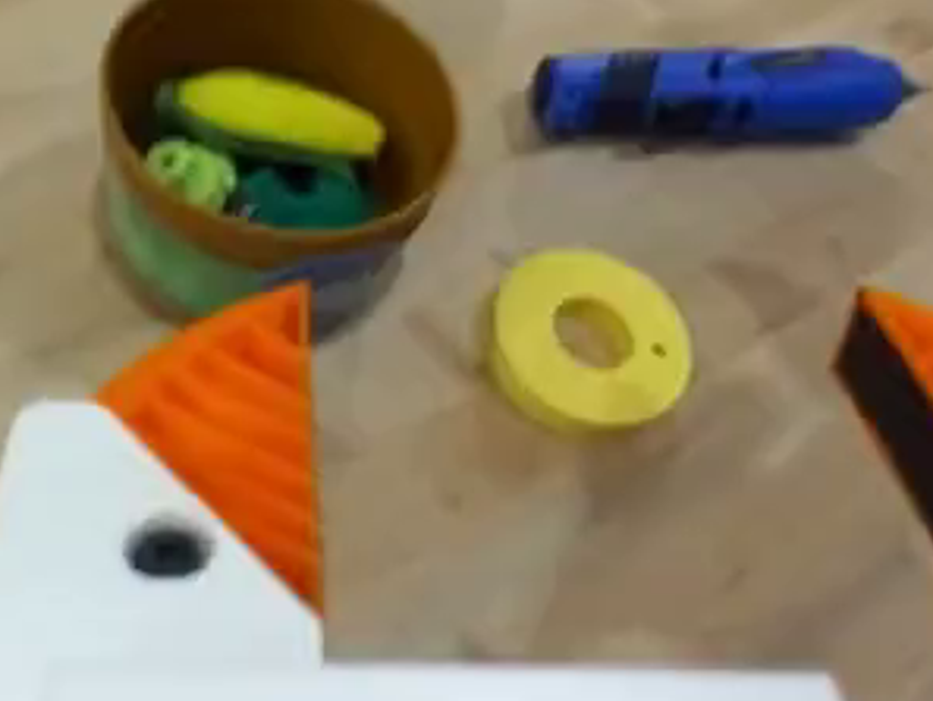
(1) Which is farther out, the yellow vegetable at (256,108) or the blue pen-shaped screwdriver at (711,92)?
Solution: blue pen-shaped screwdriver
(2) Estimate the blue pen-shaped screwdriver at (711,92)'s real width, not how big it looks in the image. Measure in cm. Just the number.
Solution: 4
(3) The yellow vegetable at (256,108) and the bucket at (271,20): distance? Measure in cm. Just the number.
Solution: 5
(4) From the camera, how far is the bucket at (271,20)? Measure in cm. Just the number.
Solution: 49
